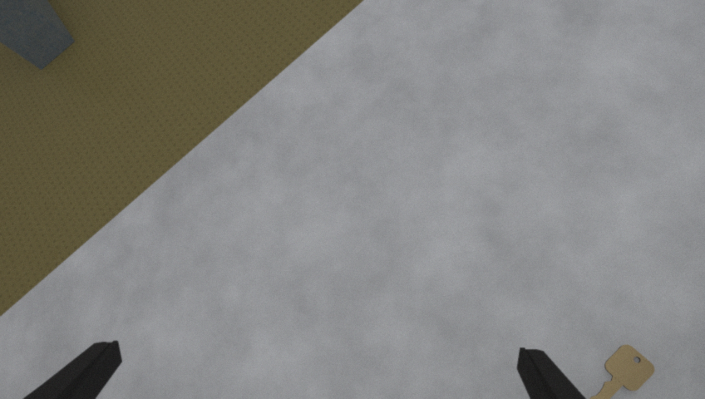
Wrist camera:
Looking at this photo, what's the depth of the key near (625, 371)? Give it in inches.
Roughly 11.9 in.
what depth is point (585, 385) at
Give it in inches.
Roughly 12.2 in.
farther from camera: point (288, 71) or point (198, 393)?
Point (288, 71).
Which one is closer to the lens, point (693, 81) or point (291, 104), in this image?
Point (693, 81).
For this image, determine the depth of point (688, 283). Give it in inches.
Roughly 12.3 in.
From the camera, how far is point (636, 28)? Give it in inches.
Roughly 15.2 in.
